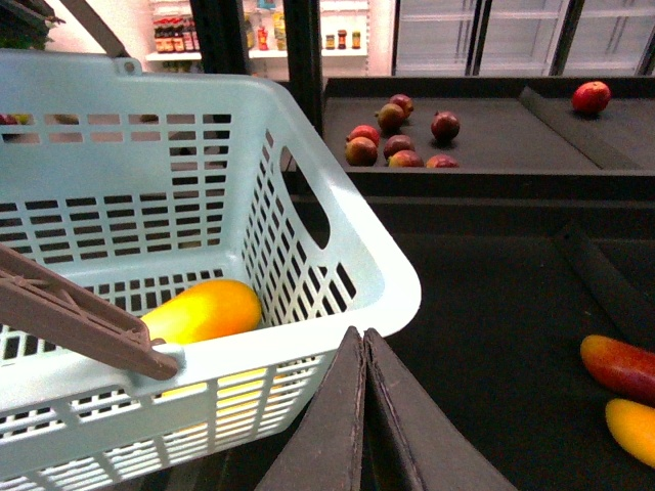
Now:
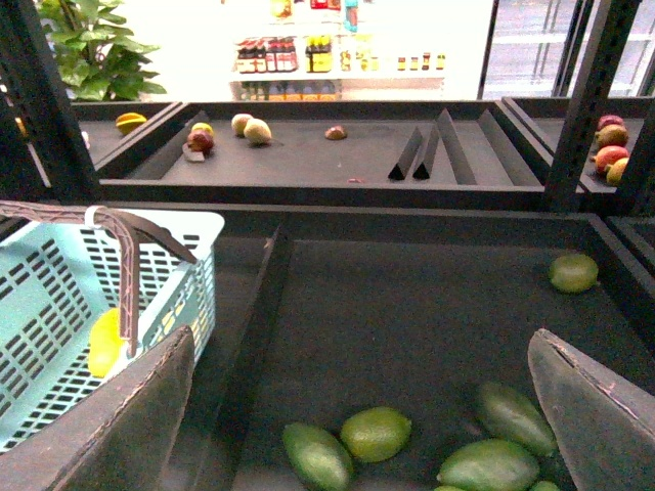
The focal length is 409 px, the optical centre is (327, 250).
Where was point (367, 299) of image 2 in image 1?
hidden
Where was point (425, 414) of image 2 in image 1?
hidden
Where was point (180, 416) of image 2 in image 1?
on the gripper
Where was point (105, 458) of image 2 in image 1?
on the gripper
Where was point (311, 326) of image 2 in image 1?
hidden
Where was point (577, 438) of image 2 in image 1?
on the gripper
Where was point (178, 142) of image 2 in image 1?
hidden
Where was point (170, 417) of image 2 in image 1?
on the gripper
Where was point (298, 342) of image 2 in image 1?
hidden
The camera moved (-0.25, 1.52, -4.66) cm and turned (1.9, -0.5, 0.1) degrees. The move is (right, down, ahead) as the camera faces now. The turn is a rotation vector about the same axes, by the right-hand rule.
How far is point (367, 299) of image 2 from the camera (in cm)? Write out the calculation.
Match in image 1: hidden, so can't triangulate
Depth ≈ 73.2 cm
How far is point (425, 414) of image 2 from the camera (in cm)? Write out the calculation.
Match in image 1: hidden, so can't triangulate
Depth ≈ 53.1 cm
